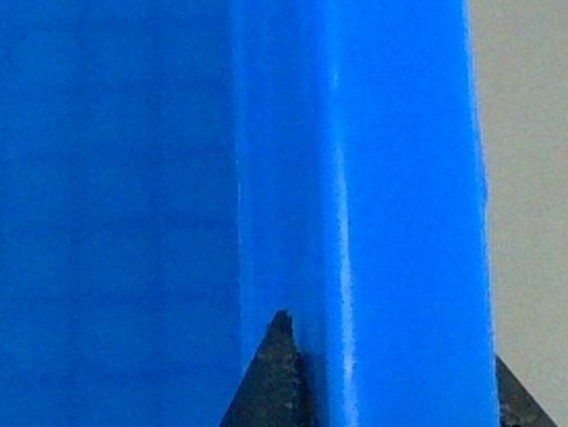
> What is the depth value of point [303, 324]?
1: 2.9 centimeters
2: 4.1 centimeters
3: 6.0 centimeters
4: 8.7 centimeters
4: 8.7 centimeters
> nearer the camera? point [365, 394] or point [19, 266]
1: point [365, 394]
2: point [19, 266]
1: point [365, 394]
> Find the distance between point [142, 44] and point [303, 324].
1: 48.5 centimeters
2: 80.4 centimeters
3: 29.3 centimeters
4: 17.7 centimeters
4: 17.7 centimeters
